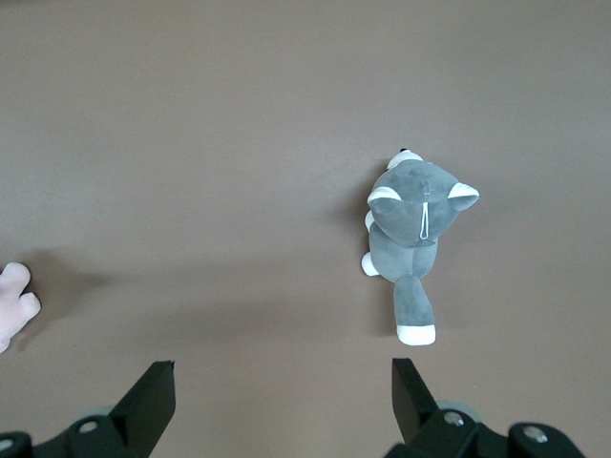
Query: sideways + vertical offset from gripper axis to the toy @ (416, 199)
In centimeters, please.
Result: 14.9 centimeters to the right / 6.3 centimeters up
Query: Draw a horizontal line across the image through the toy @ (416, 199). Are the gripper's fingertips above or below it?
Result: below
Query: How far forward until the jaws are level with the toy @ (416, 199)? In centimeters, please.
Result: around 30.3 centimeters
